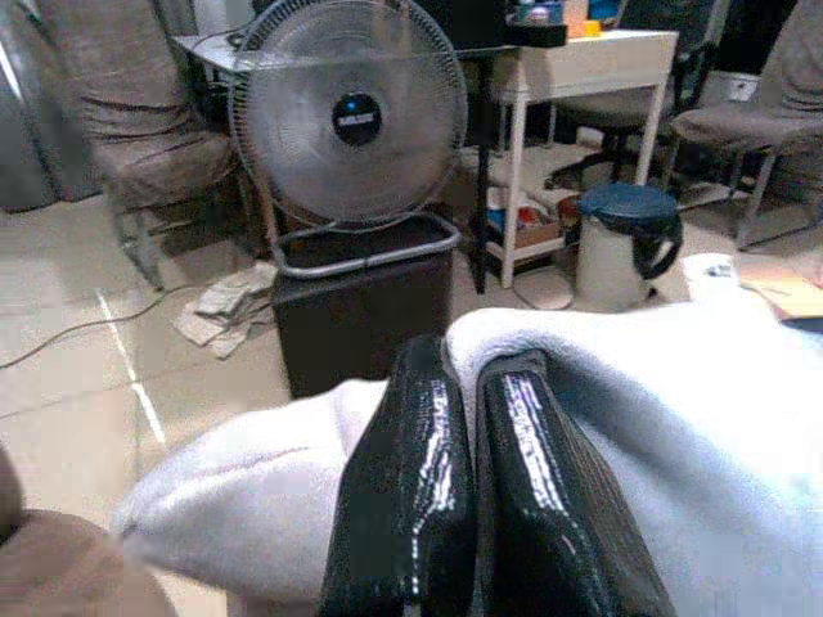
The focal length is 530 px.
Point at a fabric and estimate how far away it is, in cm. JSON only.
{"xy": [64, 568], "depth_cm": 51.1}
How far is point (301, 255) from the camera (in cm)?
106.2
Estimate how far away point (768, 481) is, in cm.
8.7
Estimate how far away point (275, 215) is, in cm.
116.2
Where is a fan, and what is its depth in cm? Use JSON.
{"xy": [347, 102], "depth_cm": 93.5}
